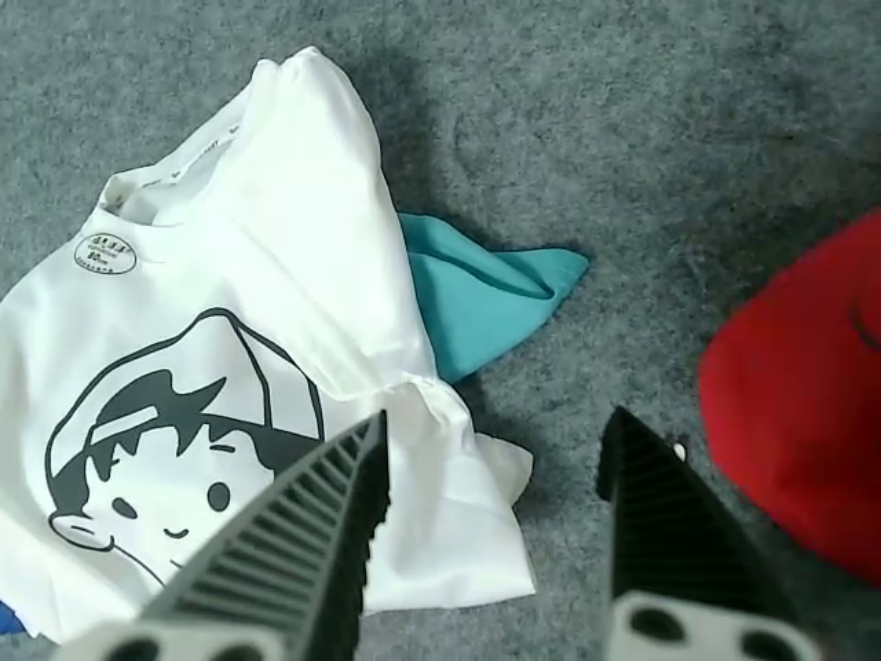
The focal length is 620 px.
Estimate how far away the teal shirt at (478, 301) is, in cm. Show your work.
Physical size ≈ 5.9 cm
Opposite edges: (459, 380), (491, 250)
Size in the image = √((491 − 459)² + (380 − 250)²) = 134 px
Depth = focal length × physical size ÷ size in the image = 620 × 5.9 ÷ 134 = 27.3 cm
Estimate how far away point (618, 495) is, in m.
0.101
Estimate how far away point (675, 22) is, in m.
0.271
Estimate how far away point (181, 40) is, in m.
0.353
